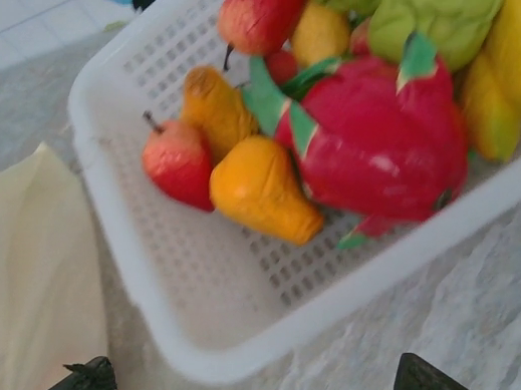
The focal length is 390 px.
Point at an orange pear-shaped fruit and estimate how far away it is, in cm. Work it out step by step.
Location: (258, 187)
Endpoints: (225, 156), (314, 236)
Size in pixels = sqrt((314 - 225)^2 + (236 - 156)^2) = 120 px
Physical size ≈ 7.9 cm
Distance = focal length * physical size / size in pixels = 390 * 7.9 / 120 = 25.7 cm
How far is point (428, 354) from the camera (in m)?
0.237
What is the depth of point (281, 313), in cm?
27.9
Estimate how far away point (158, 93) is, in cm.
32.5
